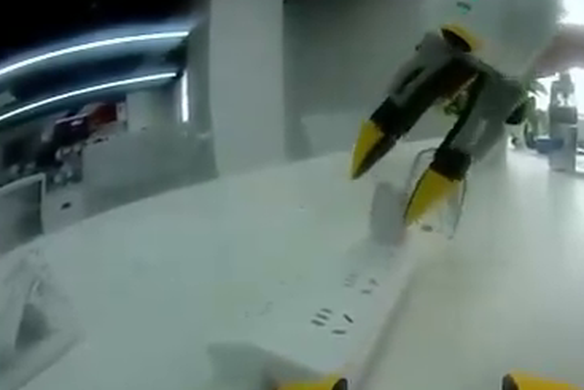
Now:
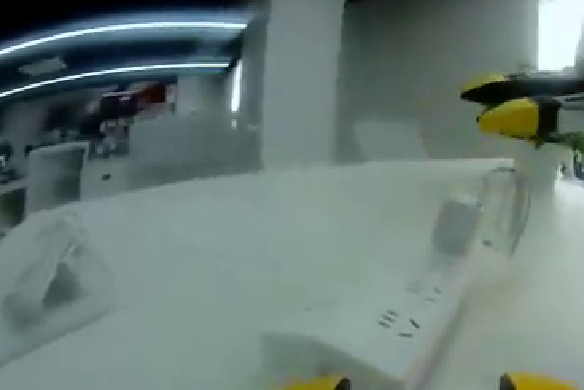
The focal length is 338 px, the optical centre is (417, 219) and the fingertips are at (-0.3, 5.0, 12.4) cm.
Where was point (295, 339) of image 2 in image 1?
[240, 347]
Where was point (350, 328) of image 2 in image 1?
[287, 330]
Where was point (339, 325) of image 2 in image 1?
[277, 328]
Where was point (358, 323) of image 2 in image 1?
[294, 325]
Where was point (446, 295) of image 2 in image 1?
[385, 286]
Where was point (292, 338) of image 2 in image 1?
[236, 346]
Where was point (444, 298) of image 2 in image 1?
[383, 289]
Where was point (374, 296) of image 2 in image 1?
[311, 294]
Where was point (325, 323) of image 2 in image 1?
[265, 328]
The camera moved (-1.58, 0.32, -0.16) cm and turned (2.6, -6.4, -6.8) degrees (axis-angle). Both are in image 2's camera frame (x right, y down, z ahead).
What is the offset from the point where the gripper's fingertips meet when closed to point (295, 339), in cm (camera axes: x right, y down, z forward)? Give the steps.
In image 1: (240, 347)
Lens distortion: too large to triangulate
Depth ≈ 17.3 cm
Right of the camera ≈ -6.9 cm
Down from the camera ≈ 6.8 cm
Offset = (right, down, depth) − fingertips = (-6.9, 6.8, 17.3) − (-0.3, 5.0, 12.4) = (-6.6, 1.8, 4.9) cm
Would the fingertips close on that exact spot? no
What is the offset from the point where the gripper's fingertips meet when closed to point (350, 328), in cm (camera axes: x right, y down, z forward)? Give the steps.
In image 1: (287, 330)
Lens distortion: too large to triangulate
Depth ≈ 18.6 cm
Right of the camera ≈ -3.8 cm
Down from the camera ≈ 6.3 cm
Offset = (right, down, depth) − fingertips = (-3.8, 6.3, 18.6) − (-0.3, 5.0, 12.4) = (-3.5, 1.3, 6.2) cm
Would the fingertips close on that exact spot? no
